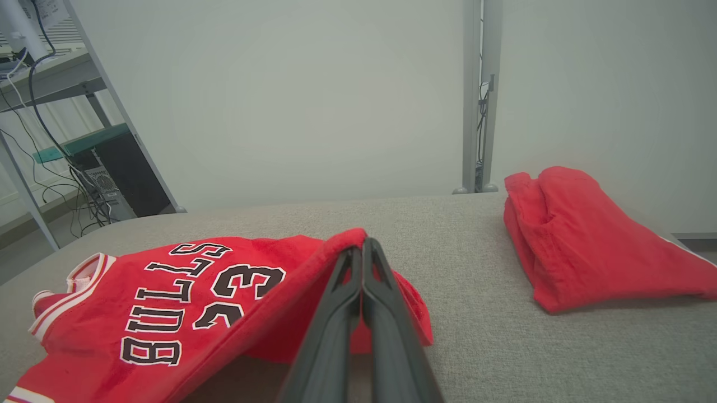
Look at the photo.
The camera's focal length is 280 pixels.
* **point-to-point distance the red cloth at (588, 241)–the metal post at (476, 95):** 49.2 cm.
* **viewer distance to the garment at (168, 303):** 27.0 cm.
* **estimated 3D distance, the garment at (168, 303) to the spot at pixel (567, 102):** 78.1 cm.
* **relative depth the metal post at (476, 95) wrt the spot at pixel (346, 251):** 51.5 cm.
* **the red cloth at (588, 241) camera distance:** 22.6 cm.
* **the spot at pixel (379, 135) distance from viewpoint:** 69.2 cm.
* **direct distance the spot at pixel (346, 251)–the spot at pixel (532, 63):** 67.4 cm.
